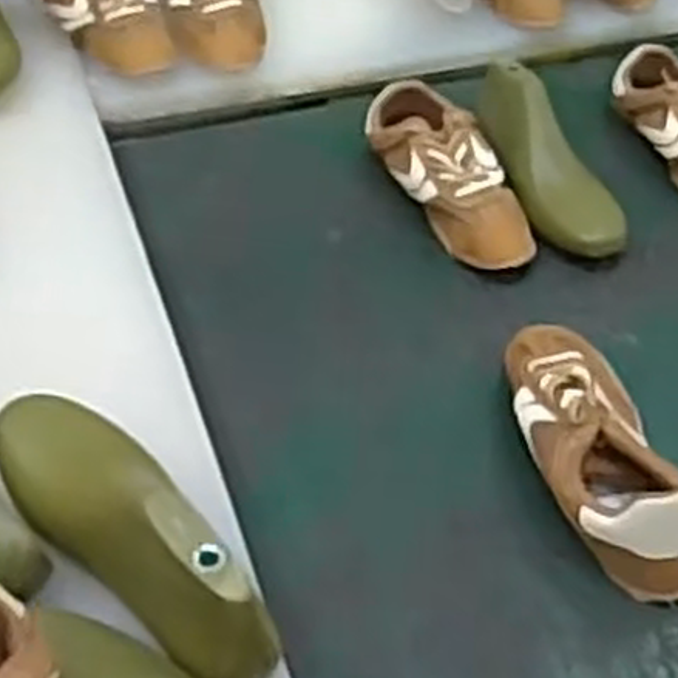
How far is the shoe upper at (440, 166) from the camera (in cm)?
106.5
